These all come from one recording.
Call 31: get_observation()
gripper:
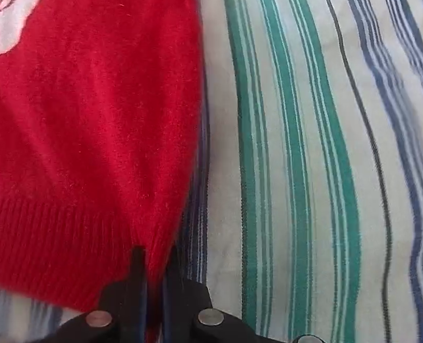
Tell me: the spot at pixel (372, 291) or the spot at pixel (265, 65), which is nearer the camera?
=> the spot at pixel (372, 291)
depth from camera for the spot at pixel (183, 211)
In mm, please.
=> 143 mm
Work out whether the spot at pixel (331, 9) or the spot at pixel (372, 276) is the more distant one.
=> the spot at pixel (331, 9)
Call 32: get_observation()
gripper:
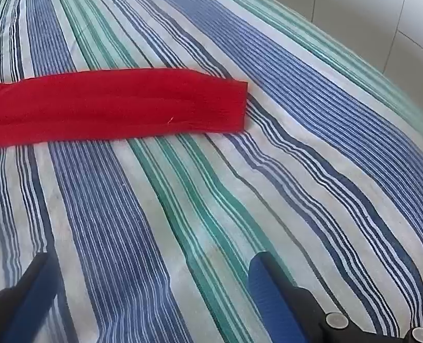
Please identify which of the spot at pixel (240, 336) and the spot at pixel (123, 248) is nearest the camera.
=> the spot at pixel (240, 336)
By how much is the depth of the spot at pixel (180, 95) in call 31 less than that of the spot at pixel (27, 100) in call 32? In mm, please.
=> 139 mm
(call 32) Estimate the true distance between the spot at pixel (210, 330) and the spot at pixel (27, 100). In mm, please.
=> 286 mm
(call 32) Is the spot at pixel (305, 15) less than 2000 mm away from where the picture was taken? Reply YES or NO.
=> YES
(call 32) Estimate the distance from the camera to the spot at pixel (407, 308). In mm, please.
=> 152 mm
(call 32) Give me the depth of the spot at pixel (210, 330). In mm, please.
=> 153 mm
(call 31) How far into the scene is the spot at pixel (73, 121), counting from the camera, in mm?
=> 160 mm
